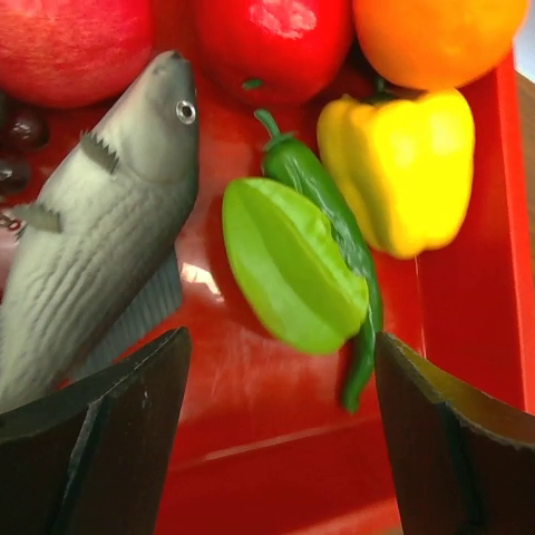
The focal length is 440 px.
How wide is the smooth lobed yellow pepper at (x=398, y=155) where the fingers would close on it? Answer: 0.072 m
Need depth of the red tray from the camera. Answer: 0.235 m
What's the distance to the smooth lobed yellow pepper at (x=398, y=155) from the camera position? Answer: 0.209 m
